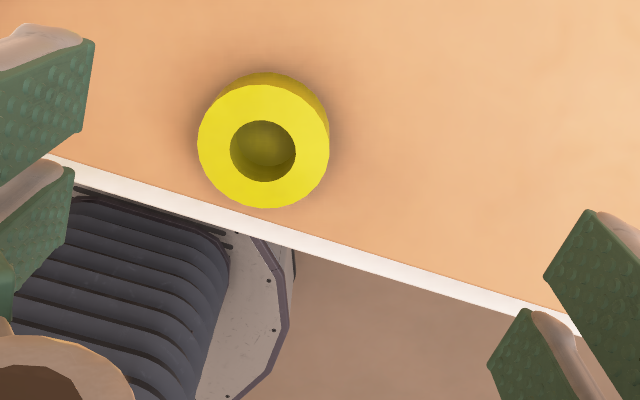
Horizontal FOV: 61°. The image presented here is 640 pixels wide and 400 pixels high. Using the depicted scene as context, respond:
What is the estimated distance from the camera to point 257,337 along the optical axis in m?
1.020

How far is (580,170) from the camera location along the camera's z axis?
21.8 cm

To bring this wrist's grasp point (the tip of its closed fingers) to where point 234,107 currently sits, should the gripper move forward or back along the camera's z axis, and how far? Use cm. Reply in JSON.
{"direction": "forward", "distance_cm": 6.0}

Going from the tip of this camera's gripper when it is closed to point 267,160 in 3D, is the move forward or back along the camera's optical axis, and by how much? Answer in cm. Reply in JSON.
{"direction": "forward", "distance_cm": 8.4}

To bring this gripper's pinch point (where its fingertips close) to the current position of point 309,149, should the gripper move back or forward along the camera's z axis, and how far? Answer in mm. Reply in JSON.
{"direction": "forward", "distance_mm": 67}

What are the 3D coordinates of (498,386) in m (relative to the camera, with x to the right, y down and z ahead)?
(0.045, 0.047, 0.138)

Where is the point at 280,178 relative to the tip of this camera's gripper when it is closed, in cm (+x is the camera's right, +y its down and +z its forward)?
(-1.4, -1.4, 7.1)

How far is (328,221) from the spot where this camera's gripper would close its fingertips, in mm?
102

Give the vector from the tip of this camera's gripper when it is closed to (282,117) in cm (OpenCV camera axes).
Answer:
(-1.3, -3.5, 6.1)

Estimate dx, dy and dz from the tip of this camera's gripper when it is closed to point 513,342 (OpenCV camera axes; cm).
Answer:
(4.9, 3.0, 0.7)

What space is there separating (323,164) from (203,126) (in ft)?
0.148

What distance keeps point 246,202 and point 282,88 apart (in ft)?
0.152

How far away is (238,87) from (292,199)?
0.046 meters

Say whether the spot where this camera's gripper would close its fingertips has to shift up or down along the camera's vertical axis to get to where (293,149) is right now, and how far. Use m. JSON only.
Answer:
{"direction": "up", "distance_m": 0.025}

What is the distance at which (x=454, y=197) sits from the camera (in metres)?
0.225

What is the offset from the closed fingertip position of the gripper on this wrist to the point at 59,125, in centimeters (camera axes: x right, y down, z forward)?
(-5.0, -2.0, -2.4)

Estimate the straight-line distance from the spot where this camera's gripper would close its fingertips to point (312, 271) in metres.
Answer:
1.144

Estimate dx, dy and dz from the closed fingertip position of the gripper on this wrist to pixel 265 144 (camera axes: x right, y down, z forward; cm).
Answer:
(-2.1, -2.7, 8.1)

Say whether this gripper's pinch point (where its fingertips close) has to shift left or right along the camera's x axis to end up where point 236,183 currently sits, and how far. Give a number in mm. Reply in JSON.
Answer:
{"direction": "left", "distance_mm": 31}

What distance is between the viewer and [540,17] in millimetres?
192
